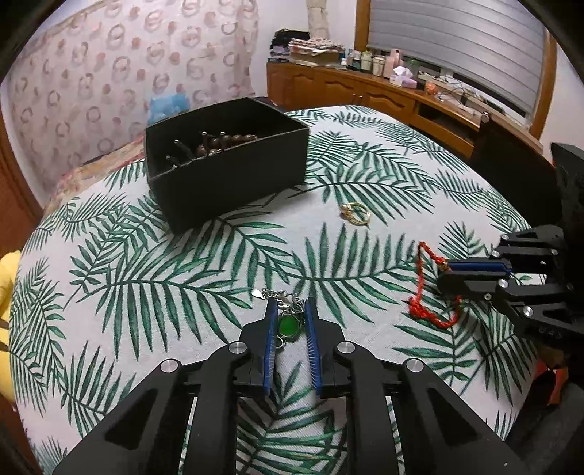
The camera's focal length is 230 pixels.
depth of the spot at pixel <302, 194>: 20cm
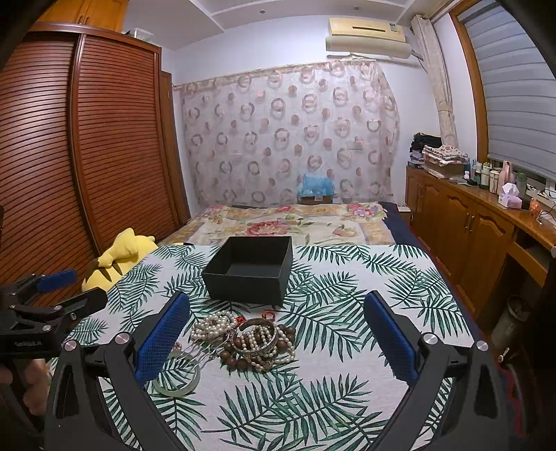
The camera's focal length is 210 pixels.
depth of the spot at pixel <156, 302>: 34cm
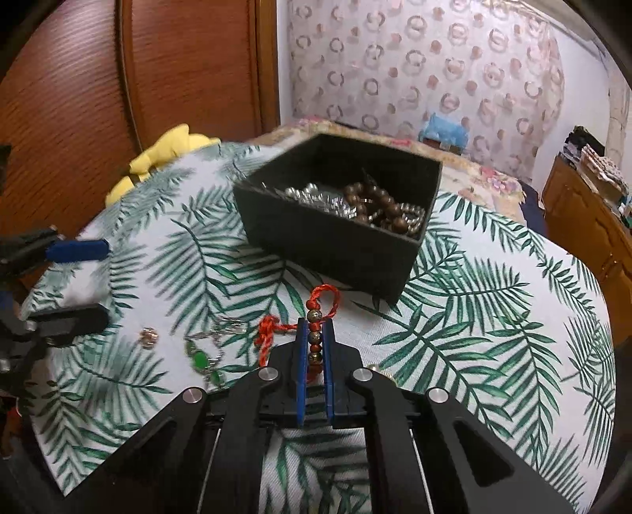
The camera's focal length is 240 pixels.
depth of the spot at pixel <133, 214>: 25cm
